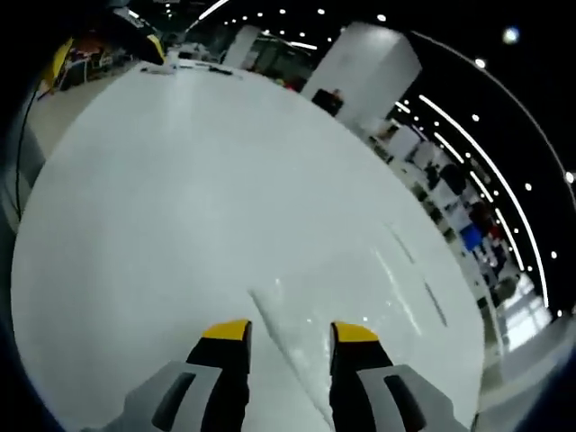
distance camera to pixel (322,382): 115 mm
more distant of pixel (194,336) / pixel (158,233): Pixel (158,233)
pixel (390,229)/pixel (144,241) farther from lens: Pixel (390,229)
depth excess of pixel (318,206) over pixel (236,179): 50 mm
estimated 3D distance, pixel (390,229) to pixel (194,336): 383 mm
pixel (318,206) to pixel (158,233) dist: 206 mm
